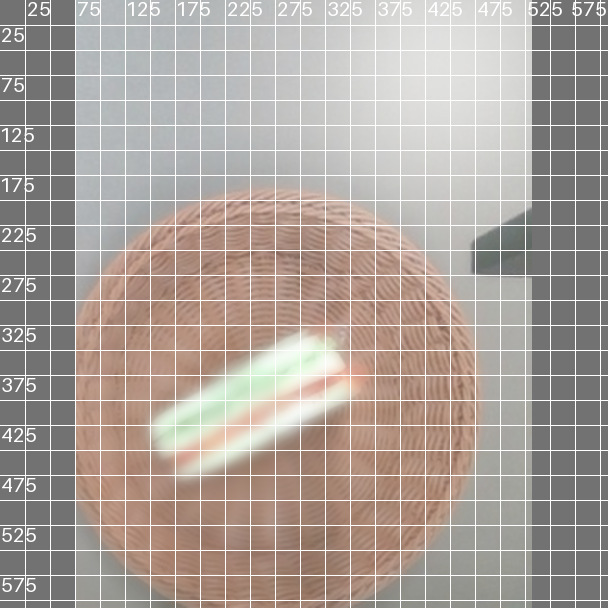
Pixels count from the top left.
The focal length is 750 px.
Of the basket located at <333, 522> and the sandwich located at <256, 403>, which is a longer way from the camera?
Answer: basket
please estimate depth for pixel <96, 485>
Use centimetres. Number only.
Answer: 46.3
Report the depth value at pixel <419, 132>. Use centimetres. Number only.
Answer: 60.5
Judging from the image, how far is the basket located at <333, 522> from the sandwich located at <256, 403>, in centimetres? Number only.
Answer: 14.5
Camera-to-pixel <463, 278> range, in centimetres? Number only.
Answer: 60.7
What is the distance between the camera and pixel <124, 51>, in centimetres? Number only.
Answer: 54.3
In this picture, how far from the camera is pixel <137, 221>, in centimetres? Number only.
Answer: 53.6
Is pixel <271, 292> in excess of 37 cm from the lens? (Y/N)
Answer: Y
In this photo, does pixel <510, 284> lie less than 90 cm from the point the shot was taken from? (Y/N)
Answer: Y
